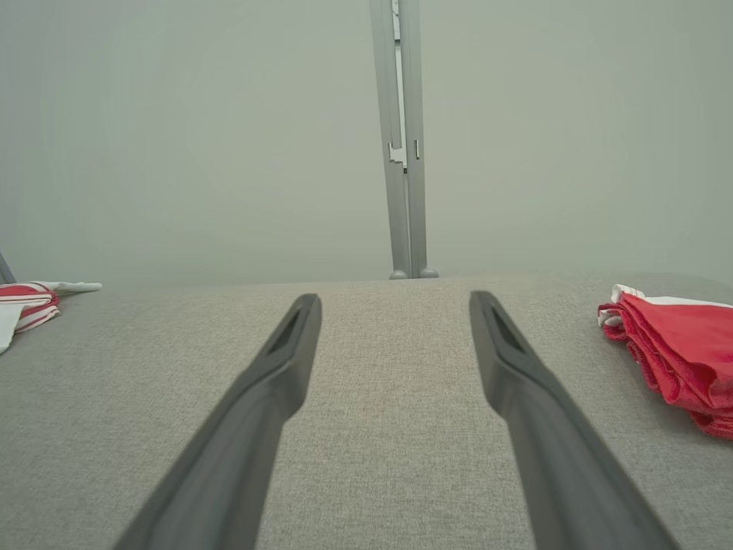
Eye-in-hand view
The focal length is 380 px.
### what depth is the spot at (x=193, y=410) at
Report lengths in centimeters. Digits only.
30.3

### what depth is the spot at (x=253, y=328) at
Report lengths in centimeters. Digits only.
40.6

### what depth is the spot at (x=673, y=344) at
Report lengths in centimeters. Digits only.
24.8

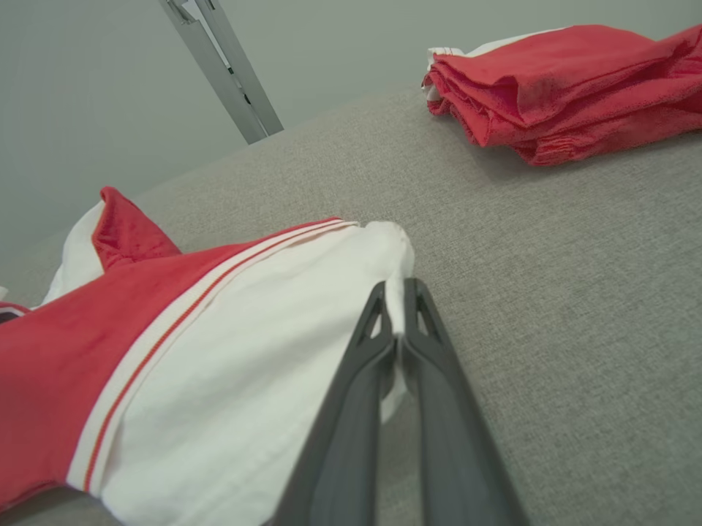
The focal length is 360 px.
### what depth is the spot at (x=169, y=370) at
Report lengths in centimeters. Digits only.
14.0

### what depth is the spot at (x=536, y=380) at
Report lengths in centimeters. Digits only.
12.8

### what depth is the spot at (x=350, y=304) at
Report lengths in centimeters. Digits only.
12.4

